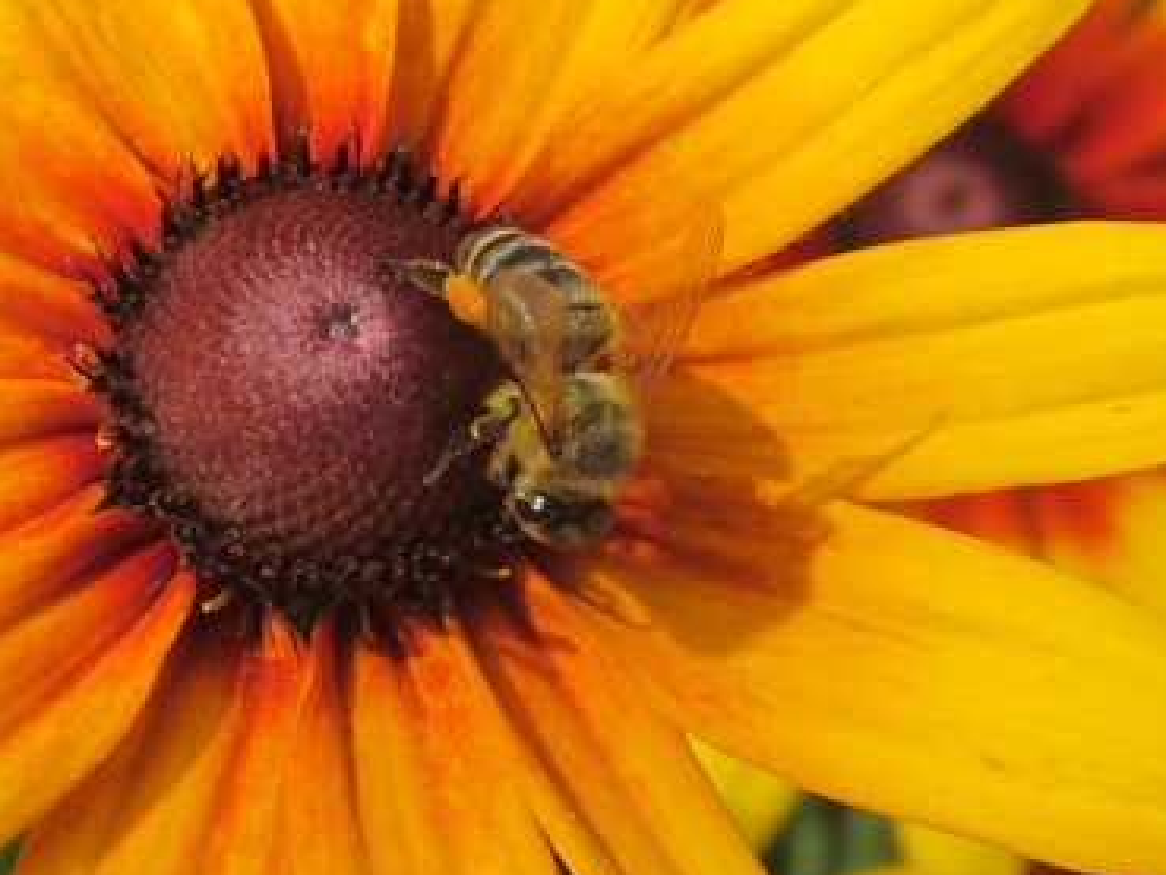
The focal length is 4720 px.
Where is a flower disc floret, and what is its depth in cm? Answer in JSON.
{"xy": [301, 390], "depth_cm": 20.6}
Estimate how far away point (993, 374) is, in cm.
20.5
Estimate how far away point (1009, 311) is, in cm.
20.5
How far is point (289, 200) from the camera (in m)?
0.210
